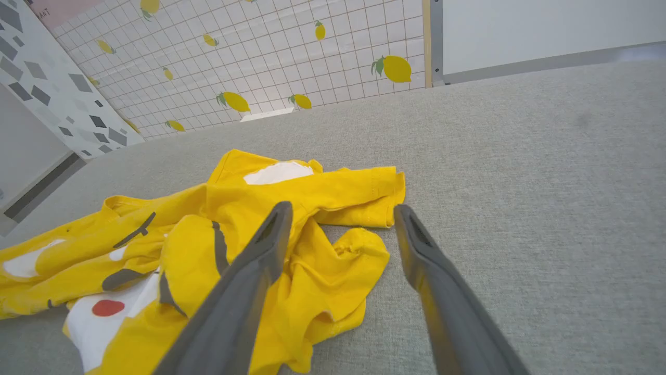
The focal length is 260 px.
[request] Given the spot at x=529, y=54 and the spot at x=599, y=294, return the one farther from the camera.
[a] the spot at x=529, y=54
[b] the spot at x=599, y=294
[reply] a
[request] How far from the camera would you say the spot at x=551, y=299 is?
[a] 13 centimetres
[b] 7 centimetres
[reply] a
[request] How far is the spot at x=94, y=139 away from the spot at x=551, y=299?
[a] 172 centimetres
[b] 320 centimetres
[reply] a
